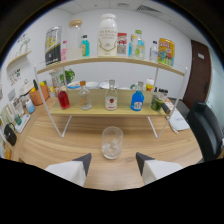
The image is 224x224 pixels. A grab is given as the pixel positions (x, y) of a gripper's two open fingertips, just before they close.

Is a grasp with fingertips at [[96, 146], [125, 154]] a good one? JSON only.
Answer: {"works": false, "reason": "slips"}

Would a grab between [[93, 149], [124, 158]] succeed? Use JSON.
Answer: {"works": false, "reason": "misses"}

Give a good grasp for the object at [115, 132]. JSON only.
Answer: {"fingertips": [[99, 139], [126, 141]]}

